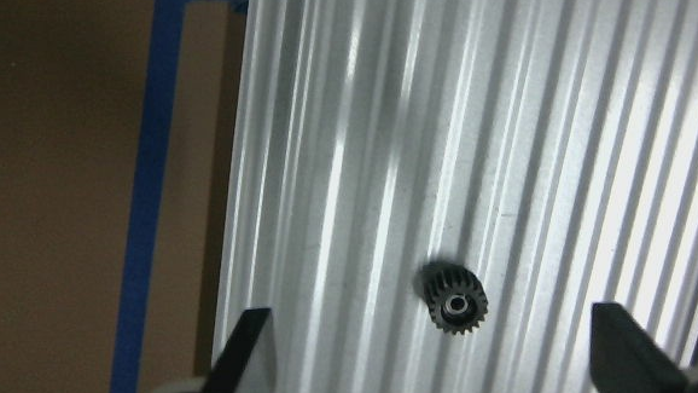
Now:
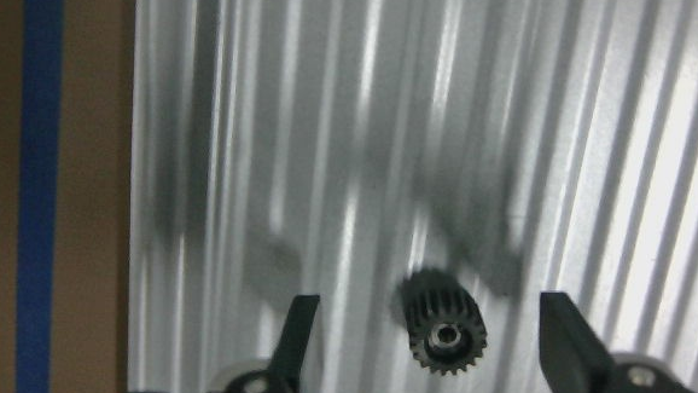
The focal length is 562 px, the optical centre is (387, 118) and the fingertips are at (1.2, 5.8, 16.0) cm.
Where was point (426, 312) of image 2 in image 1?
[442, 286]
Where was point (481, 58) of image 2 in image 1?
[487, 95]
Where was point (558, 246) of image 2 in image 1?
[542, 238]
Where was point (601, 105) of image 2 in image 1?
[575, 132]
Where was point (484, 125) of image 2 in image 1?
[489, 144]
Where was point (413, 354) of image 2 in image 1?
[431, 318]
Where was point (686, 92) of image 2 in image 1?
[638, 123]
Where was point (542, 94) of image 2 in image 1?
[532, 123]
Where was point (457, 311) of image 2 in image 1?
[465, 285]
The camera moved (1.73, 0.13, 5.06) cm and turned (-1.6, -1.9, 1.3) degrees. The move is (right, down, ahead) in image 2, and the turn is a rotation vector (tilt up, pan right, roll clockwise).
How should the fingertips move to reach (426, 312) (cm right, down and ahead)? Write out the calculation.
Same point in image 1: (442, 286)
Lens distortion: small
Corrected for the turn = (442, 286) rotated by (1.6, 1.9, -1.3) degrees = (464, 268)
Shift in y = 268 − 312 = -44 px
Pixels from centre = 268 − 118 = 150 px
Depth = (focal length × move down − pixels from centre × move ahead) ÷ shift = (562 × 0.13 − 150 × 5.06) ÷ (-44) = (73.06 − 759) ÷ (-44) = -685.94 ÷ (-44) = 15.6 cm
Right of the camera = (x − centre x) × depth ÷ focal length = (426 − 387) × 15.6 ÷ 562 = 1.1 cm
Down from the camera = (y − centre y) × depth ÷ focal length = (312 − 118) × 15.6 ÷ 562 = 5.4 cm
Offset = (right, down, depth) − fingertips = (1.1, 5.4, 15.6) − (1.2, 5.8, 16.0) = (-0.1, -0.4, -0.4) cm
Between the fingers? yes
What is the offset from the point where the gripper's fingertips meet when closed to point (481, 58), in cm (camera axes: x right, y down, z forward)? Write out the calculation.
Same point in image 1: (487, 95)
Lens distortion: small
Corrected for the turn = (487, 95) rotated by (1.6, 1.9, -1.3) degrees = (506, 77)
Shift in x = 506 − 481 = 25 px
Pixels from centre = 506 − 387 = 119 px
Depth = (focal length × move right − pixels from centre × move ahead) ÷ shift = (562 × 1.73 − 119 × 5.06) ÷ 25 = (972.26 − 602.14) ÷ 25 = 370.12 ÷ 25 = 14.8 cm
Right of the camera = (x − centre x) × depth ÷ focal length = (481 − 387) × 14.8 ÷ 562 = 2.5 cm
Down from the camera = (y − centre y) × depth ÷ focal length = (58 − 118) × 14.8 ÷ 562 = -1.6 cm
Offset = (right, down, depth) − fingertips = (2.5, -1.6, 14.8) − (1.2, 5.8, 16.0) = (1.3, -7.4, -1.2) cm
Between the fingers? no
